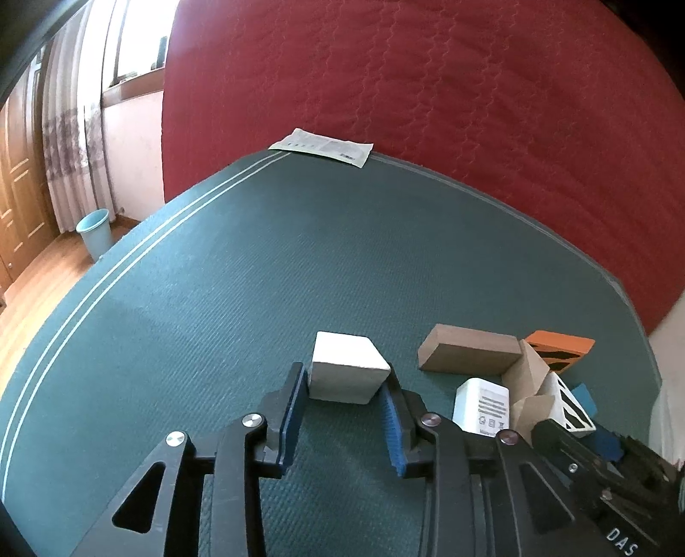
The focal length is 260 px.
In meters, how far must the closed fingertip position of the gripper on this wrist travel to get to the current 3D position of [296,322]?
0.04

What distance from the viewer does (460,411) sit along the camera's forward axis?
11.8 centimetres

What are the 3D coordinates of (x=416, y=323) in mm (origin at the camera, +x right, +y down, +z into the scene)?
(48, 15, 169)

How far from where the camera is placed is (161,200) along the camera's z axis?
100.9cm

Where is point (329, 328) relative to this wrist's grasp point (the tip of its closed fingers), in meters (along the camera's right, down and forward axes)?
(-0.007, -0.018, 0.024)

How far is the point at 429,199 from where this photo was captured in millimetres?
311

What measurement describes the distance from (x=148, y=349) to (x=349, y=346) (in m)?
0.11

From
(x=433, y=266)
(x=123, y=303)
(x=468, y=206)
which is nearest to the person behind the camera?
(x=123, y=303)

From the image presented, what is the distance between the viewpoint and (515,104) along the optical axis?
0.29 metres

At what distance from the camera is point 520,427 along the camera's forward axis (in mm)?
110

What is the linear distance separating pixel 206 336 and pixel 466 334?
0.478ft

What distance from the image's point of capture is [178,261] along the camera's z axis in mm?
167

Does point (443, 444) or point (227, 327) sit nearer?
point (443, 444)

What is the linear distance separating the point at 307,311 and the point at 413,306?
74 millimetres

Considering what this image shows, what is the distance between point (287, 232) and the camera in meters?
0.21

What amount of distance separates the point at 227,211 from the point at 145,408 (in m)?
0.18

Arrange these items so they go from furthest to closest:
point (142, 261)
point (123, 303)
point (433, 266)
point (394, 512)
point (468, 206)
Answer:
point (468, 206) → point (433, 266) → point (142, 261) → point (123, 303) → point (394, 512)

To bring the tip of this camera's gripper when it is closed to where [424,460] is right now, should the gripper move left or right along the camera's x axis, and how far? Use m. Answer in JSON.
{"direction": "right", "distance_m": 0.024}

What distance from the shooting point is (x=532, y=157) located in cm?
34.7

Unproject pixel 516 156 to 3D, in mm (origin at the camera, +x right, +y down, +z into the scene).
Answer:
(323, -269, 358)

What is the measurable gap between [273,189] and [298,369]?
0.708 ft

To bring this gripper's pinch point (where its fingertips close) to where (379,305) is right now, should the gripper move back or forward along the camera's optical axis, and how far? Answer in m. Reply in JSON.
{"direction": "forward", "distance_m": 0.044}

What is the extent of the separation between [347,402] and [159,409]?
0.314 feet

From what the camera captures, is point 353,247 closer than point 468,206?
Yes

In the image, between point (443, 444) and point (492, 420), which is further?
point (492, 420)

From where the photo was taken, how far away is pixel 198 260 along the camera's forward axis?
0.17 metres

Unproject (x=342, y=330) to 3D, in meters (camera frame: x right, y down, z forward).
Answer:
(0.000, 0.018, 0.155)
